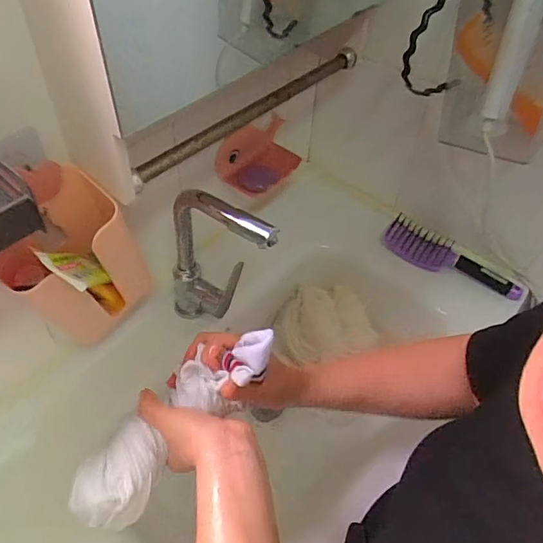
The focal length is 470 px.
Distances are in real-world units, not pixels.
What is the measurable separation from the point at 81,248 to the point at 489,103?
534mm

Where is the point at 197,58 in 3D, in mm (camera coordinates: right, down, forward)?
(-202, -585, 1266)

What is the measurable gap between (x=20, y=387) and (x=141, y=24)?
93.1cm

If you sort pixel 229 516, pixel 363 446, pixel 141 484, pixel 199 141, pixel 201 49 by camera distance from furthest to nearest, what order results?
pixel 201 49 > pixel 363 446 > pixel 199 141 > pixel 141 484 > pixel 229 516

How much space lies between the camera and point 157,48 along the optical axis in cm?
122.1

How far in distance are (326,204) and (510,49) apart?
1.478ft

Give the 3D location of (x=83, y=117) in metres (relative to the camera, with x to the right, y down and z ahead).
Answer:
(-0.187, -0.154, 0.461)

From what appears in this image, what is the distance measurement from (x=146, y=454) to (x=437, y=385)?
0.985ft

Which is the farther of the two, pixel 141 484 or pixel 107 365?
pixel 107 365

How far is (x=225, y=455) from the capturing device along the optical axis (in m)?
0.40

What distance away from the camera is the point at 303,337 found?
2.535 ft

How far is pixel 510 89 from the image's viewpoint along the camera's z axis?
21.83 inches

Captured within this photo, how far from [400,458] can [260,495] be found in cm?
30.7

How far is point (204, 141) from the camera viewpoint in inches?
21.50

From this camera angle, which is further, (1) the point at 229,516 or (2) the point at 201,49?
(2) the point at 201,49

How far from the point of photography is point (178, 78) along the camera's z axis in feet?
4.39

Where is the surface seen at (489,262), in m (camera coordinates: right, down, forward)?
(0.371, -0.016, 0.796)

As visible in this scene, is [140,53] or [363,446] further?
[140,53]

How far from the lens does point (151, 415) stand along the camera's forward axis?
1.450 ft

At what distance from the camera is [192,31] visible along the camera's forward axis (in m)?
1.16

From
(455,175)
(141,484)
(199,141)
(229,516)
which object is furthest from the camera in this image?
(455,175)

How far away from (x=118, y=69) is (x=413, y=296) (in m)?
1.04

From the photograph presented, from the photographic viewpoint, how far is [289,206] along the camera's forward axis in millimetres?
944
